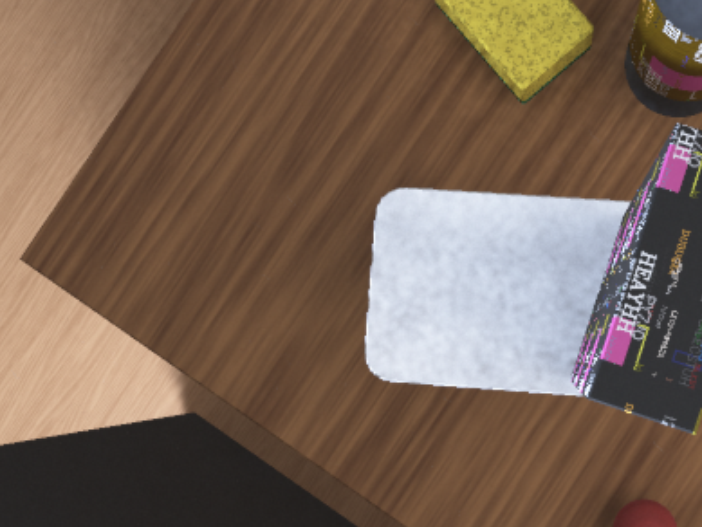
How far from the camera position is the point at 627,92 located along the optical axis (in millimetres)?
608

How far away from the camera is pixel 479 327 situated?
465mm

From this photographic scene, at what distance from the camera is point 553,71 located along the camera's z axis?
1.967 feet

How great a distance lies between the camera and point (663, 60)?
510 mm

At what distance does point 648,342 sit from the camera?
0.265m

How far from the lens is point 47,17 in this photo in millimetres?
1409

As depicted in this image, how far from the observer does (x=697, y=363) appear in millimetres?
261

